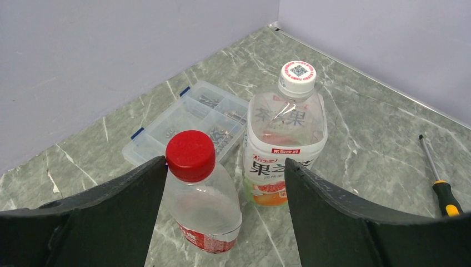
In a mirror-image copy of this photo, is the red cap at (190, 156) to the left or right of the white-labelled bottle at (286, 139)? right
To crop this photo so the red cap at (190, 156) stays in but the white-labelled bottle at (286, 139) is cut off, which side should I trim from, left or right? right
In standard image coordinates, where y grows downward, which of the red-labelled bottle at (205, 214) or the white cap at (299, 75) has the smaller y value? the white cap
Does moving the red-labelled bottle at (205, 214) a short way to the right in the image take it farther from the white cap at (299, 75)? no
